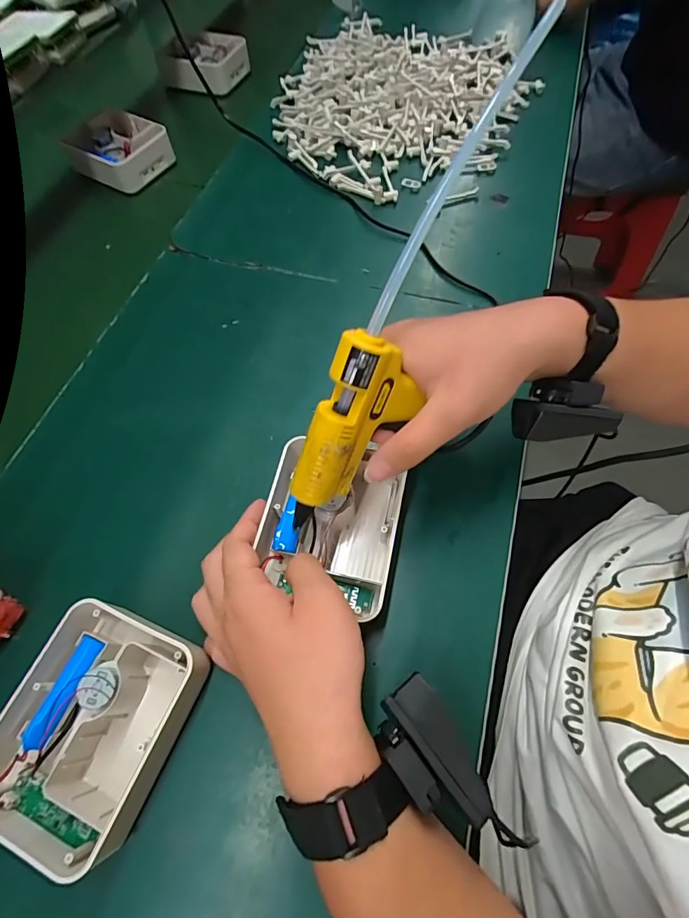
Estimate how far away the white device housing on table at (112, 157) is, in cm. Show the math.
Opposite edges: (84, 176), (160, 123)
Real size: about 12.7 cm
Apparent size = sqrt((160 - 84)^2 + (176 - 123)^2) = 93 px
Focal length: about 440 px
Depth = focal length * real size / apparent size = 440 * 12.7 / 93 = 60.1 cm
